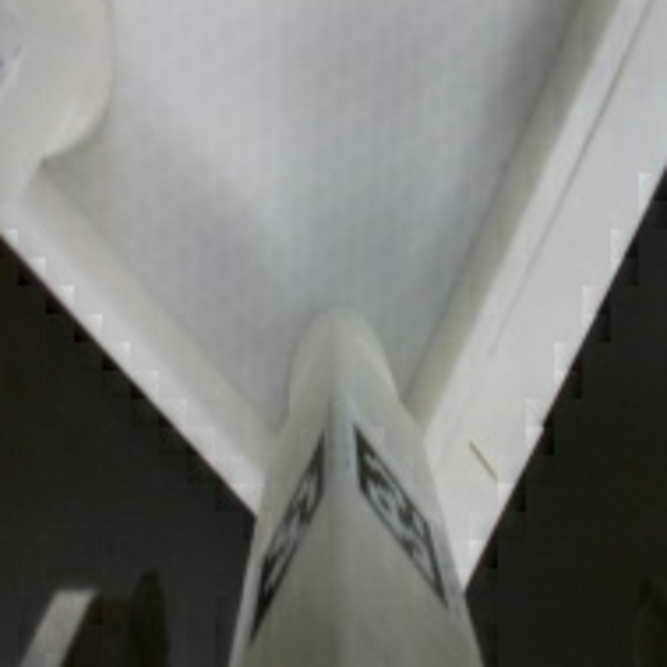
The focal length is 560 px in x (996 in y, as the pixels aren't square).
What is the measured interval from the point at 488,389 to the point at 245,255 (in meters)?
0.079

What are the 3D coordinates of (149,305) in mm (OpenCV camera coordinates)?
(-55, -5, 172)

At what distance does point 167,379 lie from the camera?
0.155 m

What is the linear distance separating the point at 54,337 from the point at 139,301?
0.035 metres

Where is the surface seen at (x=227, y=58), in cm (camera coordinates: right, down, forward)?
(-3.2, -4.7, 17.0)

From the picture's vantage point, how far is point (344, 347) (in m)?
0.145

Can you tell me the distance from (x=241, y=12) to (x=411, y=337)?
78 mm

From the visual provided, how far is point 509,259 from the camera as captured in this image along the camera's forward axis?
0.157 meters

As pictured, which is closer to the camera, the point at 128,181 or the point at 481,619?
the point at 128,181

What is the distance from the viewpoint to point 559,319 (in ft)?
0.524

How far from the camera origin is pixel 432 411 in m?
0.164

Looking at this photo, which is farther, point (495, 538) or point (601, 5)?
point (495, 538)

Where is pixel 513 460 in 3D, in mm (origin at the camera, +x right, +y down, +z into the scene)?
(54, 21, 165)

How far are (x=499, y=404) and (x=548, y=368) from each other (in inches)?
0.61

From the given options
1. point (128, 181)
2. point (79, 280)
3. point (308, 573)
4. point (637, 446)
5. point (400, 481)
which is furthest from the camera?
point (637, 446)

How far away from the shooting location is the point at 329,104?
173mm

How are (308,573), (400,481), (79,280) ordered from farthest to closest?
1. (79,280)
2. (400,481)
3. (308,573)

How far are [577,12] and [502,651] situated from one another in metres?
0.129

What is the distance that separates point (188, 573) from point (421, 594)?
129mm

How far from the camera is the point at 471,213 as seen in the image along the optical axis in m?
0.180

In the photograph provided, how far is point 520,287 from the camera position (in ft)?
0.519

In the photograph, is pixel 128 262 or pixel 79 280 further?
pixel 128 262

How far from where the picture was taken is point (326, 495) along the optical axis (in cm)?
8.8
